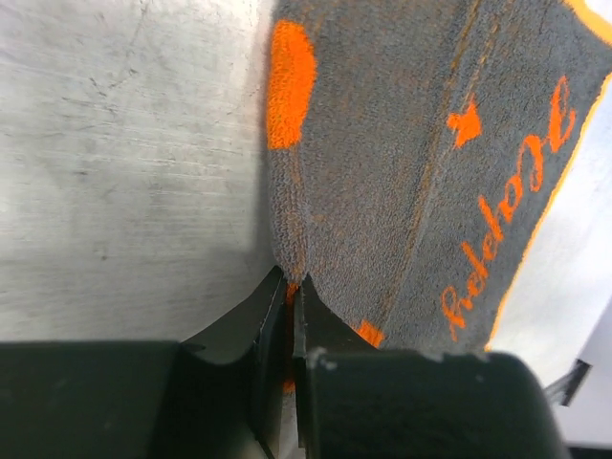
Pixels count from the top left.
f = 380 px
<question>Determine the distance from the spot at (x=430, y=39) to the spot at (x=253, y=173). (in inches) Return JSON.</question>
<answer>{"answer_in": 3.5}</answer>
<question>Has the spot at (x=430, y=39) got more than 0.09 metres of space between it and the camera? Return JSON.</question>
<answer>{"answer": true}</answer>
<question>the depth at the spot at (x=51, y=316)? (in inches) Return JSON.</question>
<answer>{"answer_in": 4.3}</answer>
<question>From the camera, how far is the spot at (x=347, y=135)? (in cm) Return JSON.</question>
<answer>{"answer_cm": 14.3}</answer>
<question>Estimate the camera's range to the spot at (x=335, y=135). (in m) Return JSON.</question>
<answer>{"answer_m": 0.140}</answer>
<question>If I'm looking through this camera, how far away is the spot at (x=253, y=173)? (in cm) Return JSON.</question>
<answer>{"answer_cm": 13.1}</answer>
